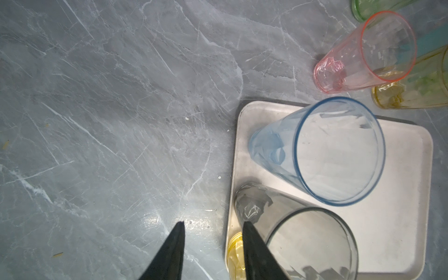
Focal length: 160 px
1. How far must the jaws travel forward to reach the level of the tray @ <386, 220>?
Options: 78.3 cm | 13.6 cm | 43.7 cm | 24.4 cm
13.6 cm
2. The tray @ <386, 220>, left of the hand or right of it?
Options: left | right
right
